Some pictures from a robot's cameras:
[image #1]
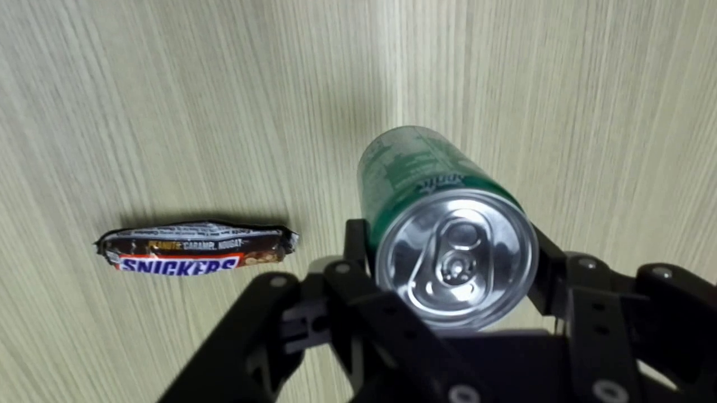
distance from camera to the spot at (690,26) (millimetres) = 290
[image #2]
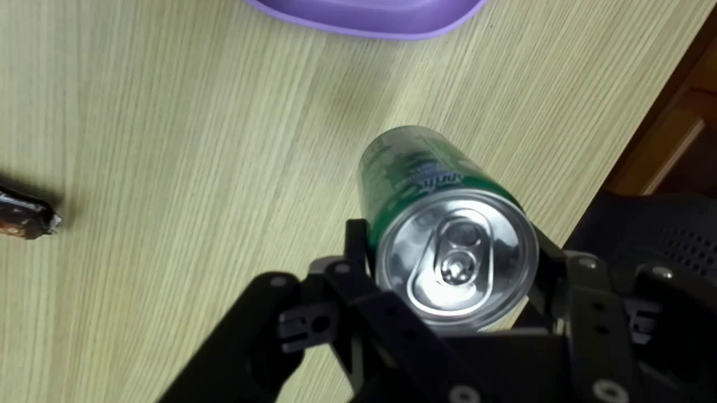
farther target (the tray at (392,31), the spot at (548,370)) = tray at (392,31)
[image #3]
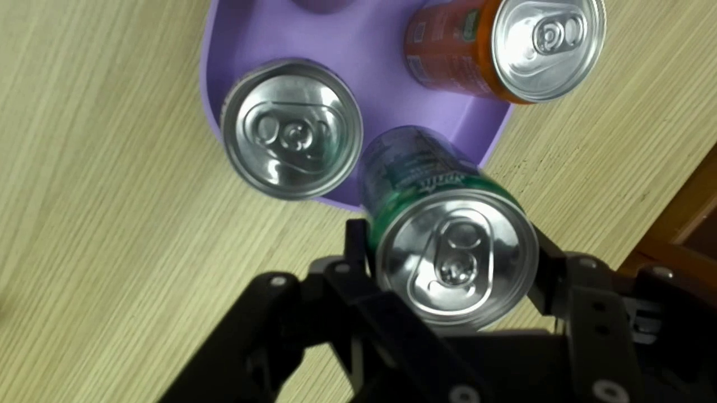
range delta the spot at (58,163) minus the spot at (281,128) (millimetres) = 88
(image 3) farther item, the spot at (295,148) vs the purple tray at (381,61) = purple tray at (381,61)
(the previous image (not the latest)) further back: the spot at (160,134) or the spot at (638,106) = spot at (638,106)
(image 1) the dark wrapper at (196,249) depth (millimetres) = 278
